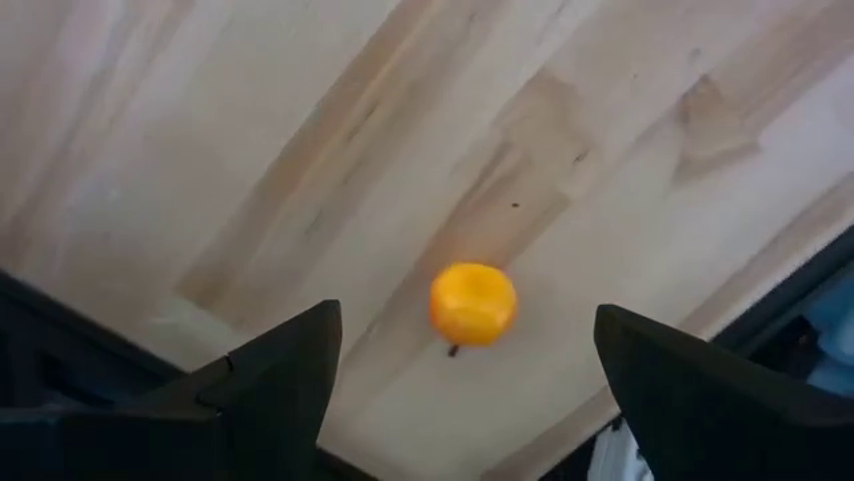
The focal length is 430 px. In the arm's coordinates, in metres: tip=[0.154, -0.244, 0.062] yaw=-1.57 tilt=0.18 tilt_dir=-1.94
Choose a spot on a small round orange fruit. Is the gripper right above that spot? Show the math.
Small round orange fruit: pixel (473, 293)
Where the gripper would land: (432, 234)
Error right in the image ≈ 0.010 m
Error up in the image ≈ -0.013 m
Image right, in the arm's axes = (cos(yaw), sin(yaw)) = (cos(-1.57), sin(-1.57)) = (0.001, -1.000)
Image up, in the arm's axes = (-sin(yaw), cos(yaw)) = (1.000, 0.001)
Move = error right · image right + error up · image up = 0.010 · (0.001, -1.000) + (-0.013) · (1.000, 0.001) = (-0.013, -0.010) m
New position = tip + move = (0.154, -0.244) + (-0.013, -0.010) = (0.141, -0.254) m
Length of the move = √((-0.013)² + (-0.010)²) = 0.016 m
Lined up (within 0.02 m)? 0.016 < 0.02, so yes
